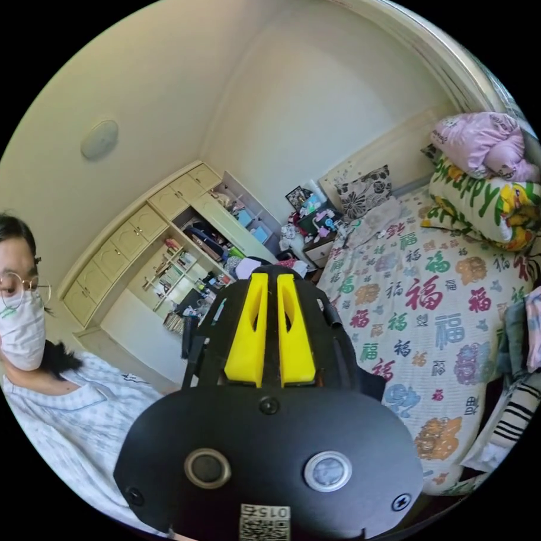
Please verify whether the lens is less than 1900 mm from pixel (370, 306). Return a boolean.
True
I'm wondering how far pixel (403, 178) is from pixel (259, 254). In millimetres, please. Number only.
2135
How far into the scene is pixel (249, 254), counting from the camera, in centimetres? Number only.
252.8
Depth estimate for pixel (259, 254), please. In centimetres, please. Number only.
261.8
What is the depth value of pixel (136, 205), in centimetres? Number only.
176.9
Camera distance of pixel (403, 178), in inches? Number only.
44.7
